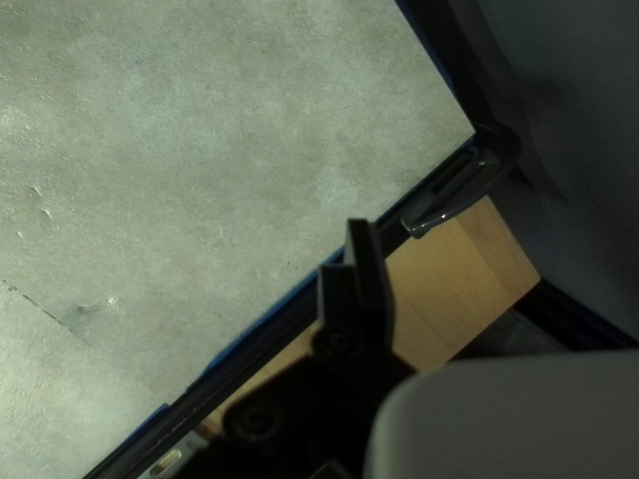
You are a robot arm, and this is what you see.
### Okay, the surface at x=570, y=330 versus the surface at x=434, y=200: which one's closer to the camera? Reply in plain English.
That's the surface at x=434, y=200.

### Okay, the surface at x=72, y=388 versus the surface at x=489, y=433: which one's closer to the camera? Reply in plain English.
That's the surface at x=489, y=433.

### Okay, the surface at x=26, y=178 versus the surface at x=496, y=213: which one's closer to the camera? Reply in plain English.
That's the surface at x=26, y=178.

### Looking at this photo, what's the depth of the surface at x=7, y=351? Reply in plain English.
The camera is 371 millimeters from the surface at x=7, y=351.

